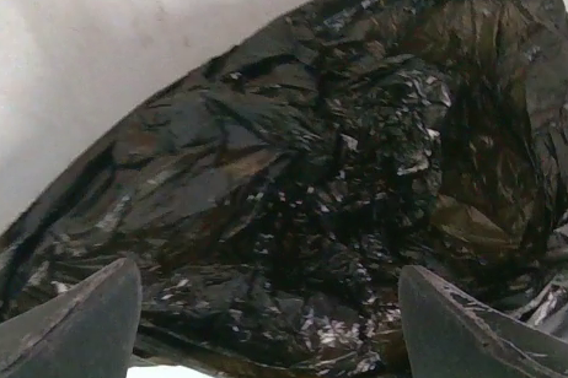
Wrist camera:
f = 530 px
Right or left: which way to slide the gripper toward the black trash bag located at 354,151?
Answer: right
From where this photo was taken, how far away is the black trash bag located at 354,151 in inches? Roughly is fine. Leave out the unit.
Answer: 10
